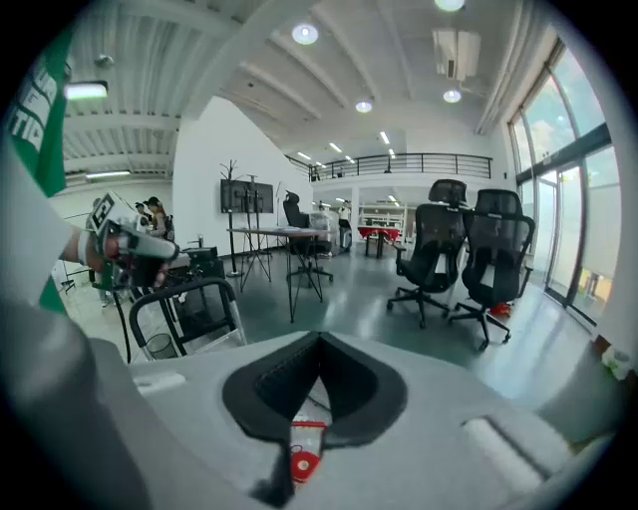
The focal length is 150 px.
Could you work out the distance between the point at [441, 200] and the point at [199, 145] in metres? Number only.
3.56
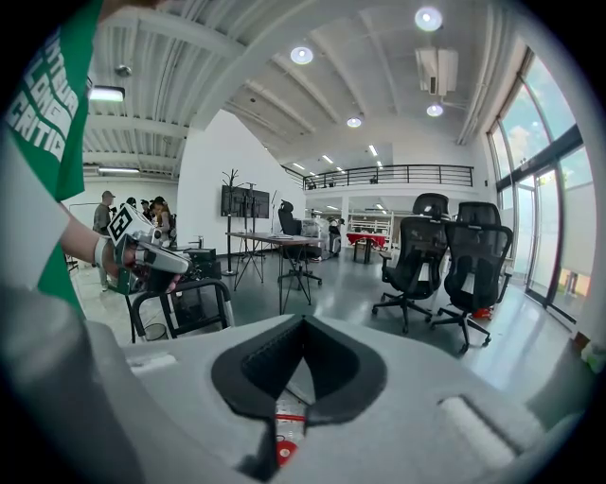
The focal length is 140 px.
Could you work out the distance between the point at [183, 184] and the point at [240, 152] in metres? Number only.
1.83
